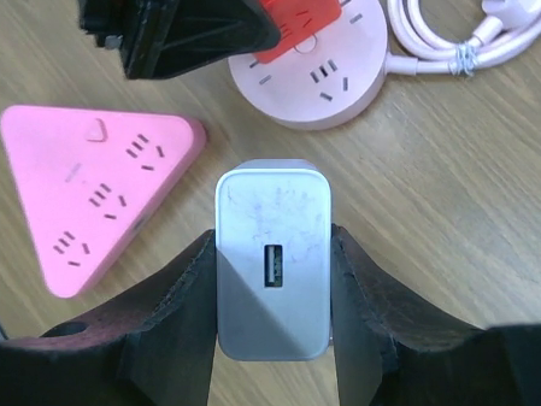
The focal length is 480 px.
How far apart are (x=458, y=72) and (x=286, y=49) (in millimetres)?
106

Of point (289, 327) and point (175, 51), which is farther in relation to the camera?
point (175, 51)

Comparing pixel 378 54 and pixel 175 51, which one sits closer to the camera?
pixel 175 51

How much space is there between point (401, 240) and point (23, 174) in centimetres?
25.3

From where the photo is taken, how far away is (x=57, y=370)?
49 mm

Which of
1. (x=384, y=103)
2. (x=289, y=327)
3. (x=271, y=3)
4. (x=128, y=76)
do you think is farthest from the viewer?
(x=384, y=103)

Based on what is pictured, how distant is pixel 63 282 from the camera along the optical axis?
1.083ft

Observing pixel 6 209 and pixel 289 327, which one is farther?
pixel 6 209

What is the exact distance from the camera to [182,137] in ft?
1.005

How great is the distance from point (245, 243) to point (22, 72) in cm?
33.5

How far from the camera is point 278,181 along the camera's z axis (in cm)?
12.9

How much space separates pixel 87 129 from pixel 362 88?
0.582 feet

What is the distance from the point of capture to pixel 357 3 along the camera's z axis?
0.907 feet

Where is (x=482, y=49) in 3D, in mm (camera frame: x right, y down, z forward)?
(126, -91, 272)

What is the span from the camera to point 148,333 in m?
0.076

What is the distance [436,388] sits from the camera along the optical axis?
4.4 cm

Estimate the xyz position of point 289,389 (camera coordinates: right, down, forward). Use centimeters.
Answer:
(1.3, 12.1, 31.5)

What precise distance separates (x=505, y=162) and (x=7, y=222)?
364 millimetres

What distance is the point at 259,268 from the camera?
0.132 metres

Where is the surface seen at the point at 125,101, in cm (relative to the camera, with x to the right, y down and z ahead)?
(-10.7, -7.5, 35.4)

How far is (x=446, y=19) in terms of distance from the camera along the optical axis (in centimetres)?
28.8

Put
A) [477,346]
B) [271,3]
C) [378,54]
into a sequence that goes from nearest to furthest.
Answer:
[477,346]
[271,3]
[378,54]

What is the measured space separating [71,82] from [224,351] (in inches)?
11.93
